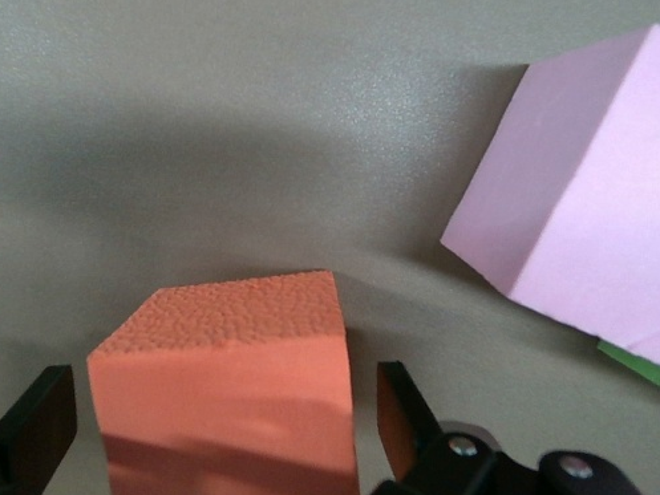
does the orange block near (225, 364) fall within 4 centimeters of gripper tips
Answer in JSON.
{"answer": false}

